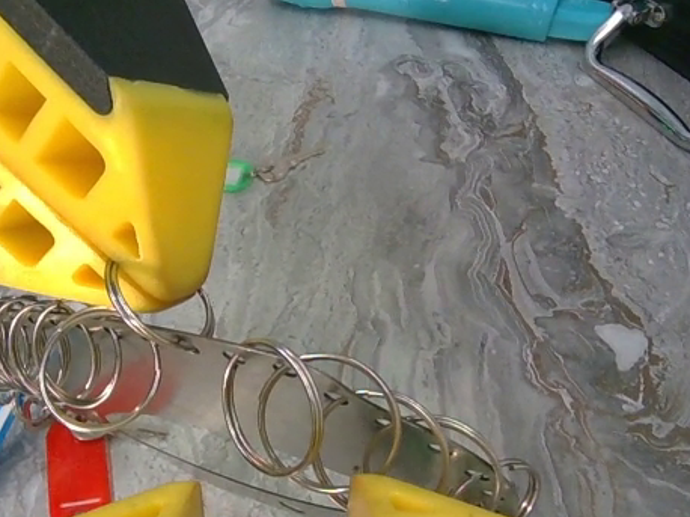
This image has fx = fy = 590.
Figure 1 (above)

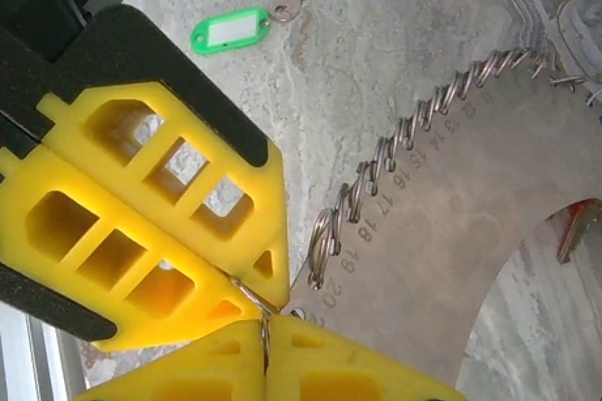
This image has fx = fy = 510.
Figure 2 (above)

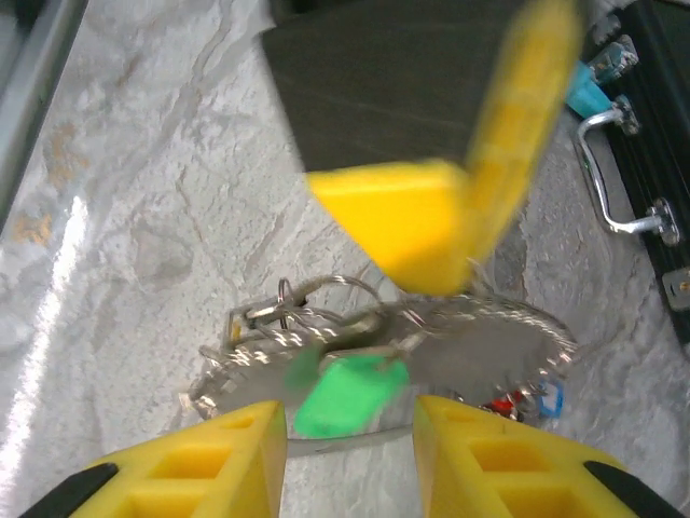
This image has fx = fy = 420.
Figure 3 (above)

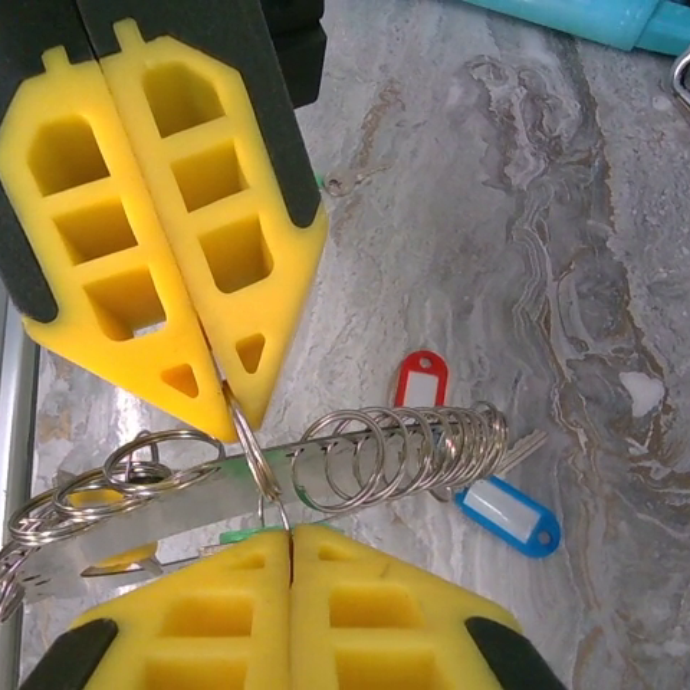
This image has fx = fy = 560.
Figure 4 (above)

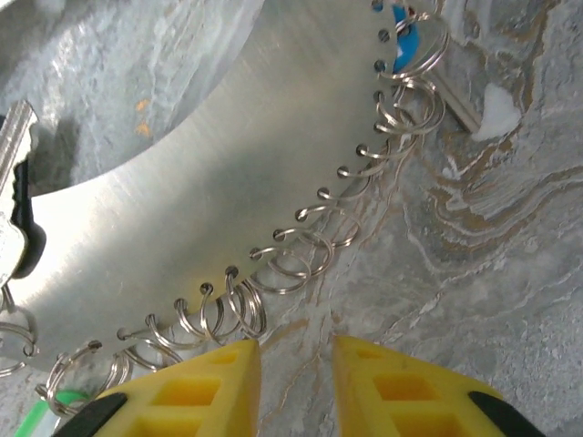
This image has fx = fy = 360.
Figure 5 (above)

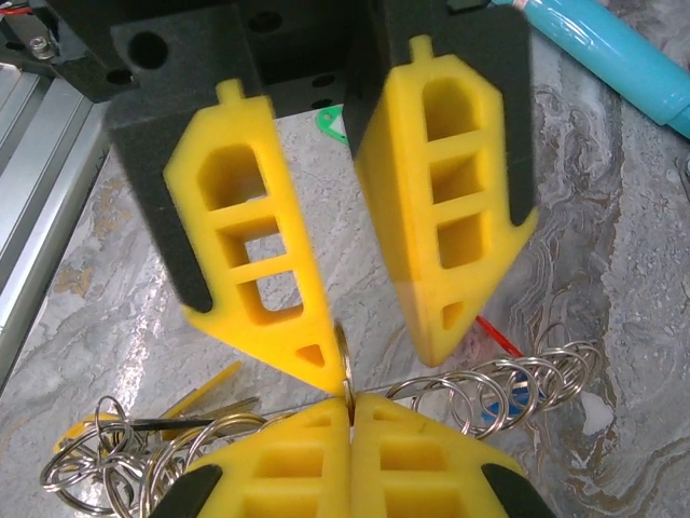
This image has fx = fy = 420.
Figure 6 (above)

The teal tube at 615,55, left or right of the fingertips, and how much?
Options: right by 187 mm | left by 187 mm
right by 187 mm
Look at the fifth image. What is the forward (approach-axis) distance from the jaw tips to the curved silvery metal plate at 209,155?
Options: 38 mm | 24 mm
38 mm
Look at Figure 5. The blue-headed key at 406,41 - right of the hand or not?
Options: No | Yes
Yes
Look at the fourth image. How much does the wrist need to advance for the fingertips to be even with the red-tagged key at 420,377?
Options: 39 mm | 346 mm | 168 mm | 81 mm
168 mm
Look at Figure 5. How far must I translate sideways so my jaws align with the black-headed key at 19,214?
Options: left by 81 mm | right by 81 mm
left by 81 mm
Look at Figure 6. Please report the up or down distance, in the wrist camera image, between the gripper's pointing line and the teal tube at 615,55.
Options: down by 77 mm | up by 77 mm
up by 77 mm
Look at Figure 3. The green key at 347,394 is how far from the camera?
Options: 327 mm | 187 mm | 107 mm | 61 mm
107 mm
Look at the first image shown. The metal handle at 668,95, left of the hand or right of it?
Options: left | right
right
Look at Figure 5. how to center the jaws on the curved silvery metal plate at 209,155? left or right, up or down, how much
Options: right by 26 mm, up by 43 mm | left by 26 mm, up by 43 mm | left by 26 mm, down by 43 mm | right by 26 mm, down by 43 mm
left by 26 mm, up by 43 mm
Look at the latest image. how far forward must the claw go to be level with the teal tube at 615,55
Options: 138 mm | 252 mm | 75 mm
252 mm
